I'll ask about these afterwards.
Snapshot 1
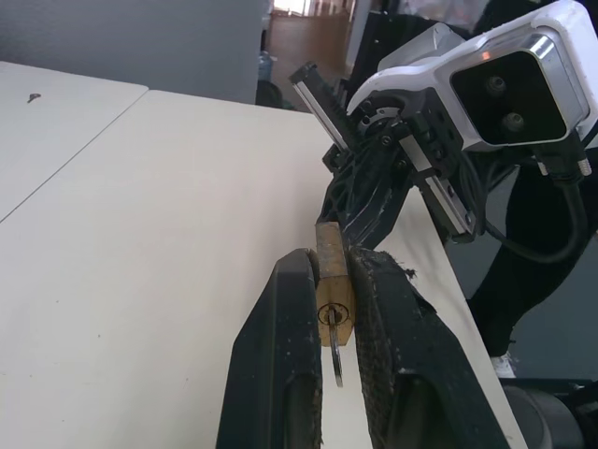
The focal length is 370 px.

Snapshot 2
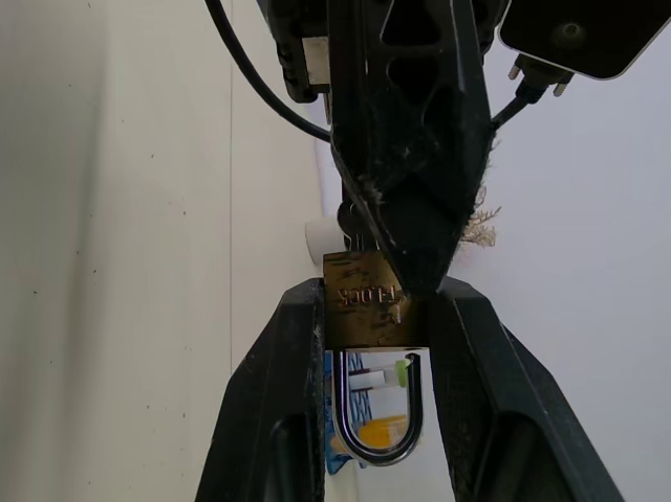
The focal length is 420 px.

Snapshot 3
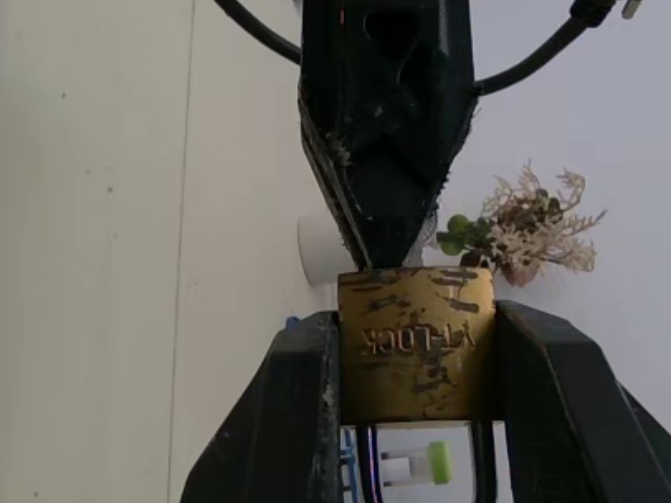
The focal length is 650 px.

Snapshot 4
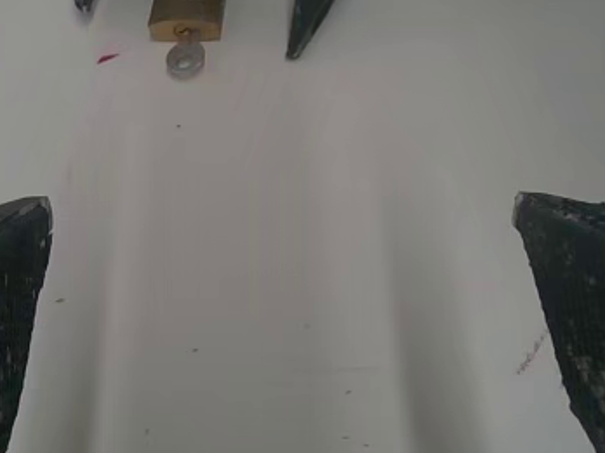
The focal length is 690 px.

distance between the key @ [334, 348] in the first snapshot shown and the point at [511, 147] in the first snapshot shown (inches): 5.8
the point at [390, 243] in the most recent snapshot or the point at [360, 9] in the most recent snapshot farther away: point at [360, 9] in the most recent snapshot
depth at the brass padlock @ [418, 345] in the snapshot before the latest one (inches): 3.7
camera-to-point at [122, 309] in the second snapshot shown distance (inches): 8.6
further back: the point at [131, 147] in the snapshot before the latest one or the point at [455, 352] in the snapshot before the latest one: point at [131, 147] in the snapshot before the latest one
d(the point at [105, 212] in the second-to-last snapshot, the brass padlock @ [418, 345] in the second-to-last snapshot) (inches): 9.1
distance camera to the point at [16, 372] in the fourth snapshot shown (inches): 3.3
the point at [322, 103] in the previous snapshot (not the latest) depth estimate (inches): 4.0
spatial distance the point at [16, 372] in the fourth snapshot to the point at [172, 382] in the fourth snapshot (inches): 3.2
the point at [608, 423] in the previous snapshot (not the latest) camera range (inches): 2.6
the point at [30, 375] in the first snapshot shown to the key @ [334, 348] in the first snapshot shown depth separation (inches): 4.1
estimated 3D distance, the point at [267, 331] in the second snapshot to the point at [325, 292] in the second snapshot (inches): 0.9
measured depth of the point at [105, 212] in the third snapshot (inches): 11.5
